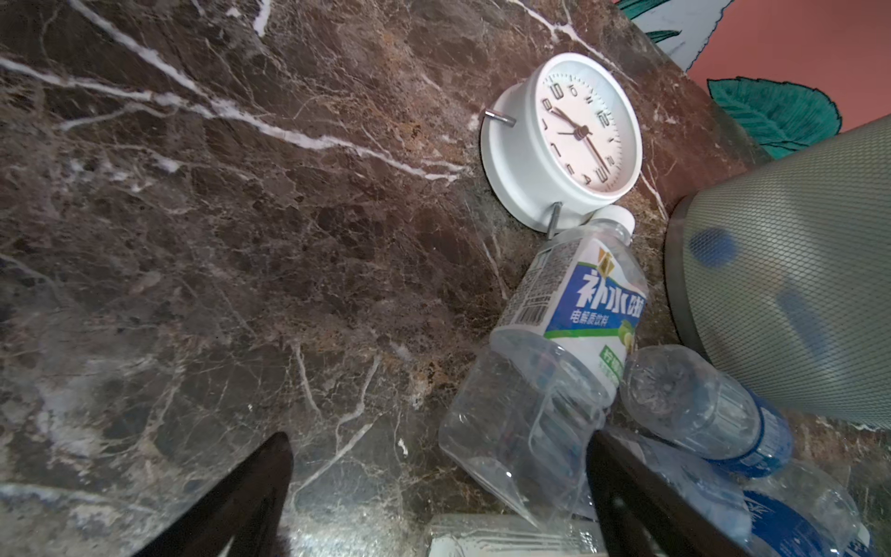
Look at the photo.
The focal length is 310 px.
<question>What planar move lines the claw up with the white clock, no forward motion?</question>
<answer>right: 3.5 inches / up: 2.6 inches</answer>
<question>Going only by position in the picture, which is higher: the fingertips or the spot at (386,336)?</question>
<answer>the spot at (386,336)</answer>
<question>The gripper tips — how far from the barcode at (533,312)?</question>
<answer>4.2 inches</answer>
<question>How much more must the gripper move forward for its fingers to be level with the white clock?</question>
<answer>6.6 inches</answer>
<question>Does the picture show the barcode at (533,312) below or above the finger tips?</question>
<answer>above</answer>
